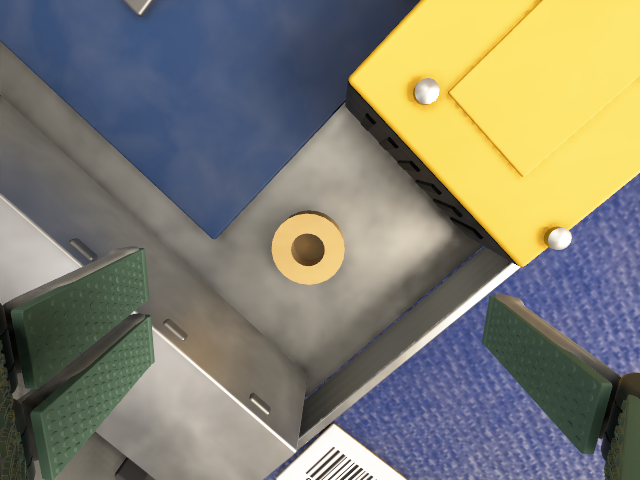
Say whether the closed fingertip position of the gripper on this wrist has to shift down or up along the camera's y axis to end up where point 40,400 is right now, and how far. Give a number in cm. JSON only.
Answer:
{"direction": "down", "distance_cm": 1.8}

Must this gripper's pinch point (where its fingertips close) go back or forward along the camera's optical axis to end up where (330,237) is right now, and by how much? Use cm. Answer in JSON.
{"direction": "forward", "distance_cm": 9.2}

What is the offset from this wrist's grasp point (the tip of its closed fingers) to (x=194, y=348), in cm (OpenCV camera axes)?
(-8.1, 3.5, 5.5)

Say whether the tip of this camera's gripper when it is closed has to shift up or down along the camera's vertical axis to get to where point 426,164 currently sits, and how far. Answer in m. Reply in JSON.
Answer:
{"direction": "up", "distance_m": 0.076}

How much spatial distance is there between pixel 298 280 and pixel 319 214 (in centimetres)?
5.4

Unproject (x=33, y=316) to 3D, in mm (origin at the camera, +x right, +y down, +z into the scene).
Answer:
(-83, 22, 102)

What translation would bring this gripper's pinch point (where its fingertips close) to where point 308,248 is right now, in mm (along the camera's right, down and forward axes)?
(-9, -29, 113)

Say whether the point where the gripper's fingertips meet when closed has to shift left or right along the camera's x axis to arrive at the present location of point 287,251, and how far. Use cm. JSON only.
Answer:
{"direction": "left", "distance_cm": 2.4}

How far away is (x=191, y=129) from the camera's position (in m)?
0.26

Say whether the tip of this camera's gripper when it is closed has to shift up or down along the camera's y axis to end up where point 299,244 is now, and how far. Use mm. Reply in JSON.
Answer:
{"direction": "up", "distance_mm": 32}

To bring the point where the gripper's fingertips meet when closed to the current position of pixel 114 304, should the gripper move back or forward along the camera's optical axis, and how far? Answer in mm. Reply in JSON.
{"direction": "back", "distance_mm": 30}

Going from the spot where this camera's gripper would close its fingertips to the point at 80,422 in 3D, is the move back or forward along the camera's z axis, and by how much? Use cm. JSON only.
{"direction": "back", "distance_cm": 4.7}

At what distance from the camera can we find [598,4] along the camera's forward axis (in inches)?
6.33

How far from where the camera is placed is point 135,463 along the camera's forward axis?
238 millimetres

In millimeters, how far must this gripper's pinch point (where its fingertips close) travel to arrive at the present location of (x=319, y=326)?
134

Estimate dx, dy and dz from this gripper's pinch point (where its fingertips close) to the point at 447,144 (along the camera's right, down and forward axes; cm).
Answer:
(6.6, -8.5, 0.8)

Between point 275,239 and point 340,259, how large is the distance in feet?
0.17

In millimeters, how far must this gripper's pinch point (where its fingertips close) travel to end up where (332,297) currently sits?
123

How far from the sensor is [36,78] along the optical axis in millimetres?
266

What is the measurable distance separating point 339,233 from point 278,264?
2.09 inches
